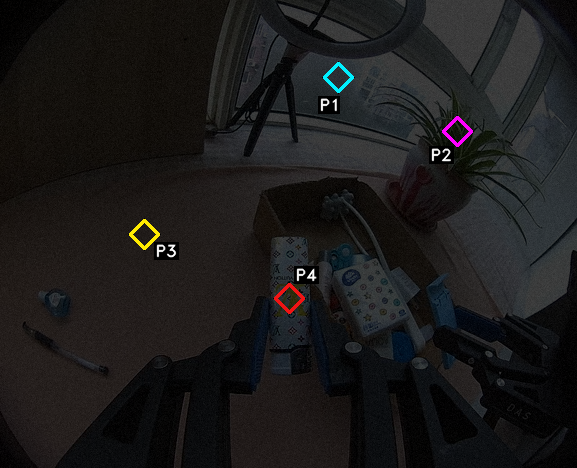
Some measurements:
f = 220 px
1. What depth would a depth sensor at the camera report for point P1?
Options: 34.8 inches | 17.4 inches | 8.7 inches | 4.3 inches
17.4 inches
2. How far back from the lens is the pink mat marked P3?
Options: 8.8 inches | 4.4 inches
8.8 inches
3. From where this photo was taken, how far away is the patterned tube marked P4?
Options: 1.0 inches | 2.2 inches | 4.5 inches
4.5 inches
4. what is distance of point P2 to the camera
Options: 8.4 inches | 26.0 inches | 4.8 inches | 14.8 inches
8.4 inches
